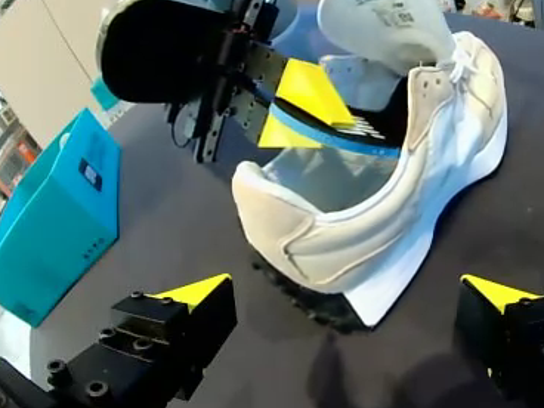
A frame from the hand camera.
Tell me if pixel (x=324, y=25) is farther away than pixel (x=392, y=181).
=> yep
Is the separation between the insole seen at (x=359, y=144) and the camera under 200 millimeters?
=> yep
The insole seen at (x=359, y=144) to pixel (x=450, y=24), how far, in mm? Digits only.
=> 404
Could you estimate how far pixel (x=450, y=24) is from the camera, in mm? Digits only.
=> 364
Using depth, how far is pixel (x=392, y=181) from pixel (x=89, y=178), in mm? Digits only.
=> 478
